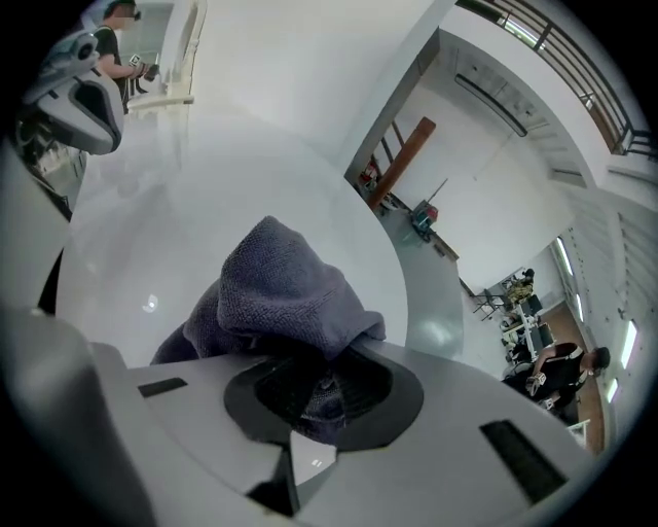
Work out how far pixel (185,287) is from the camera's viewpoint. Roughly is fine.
approx. 9 cm
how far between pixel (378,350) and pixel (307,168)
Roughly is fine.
approx. 31 cm
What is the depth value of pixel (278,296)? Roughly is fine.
approx. 8 cm
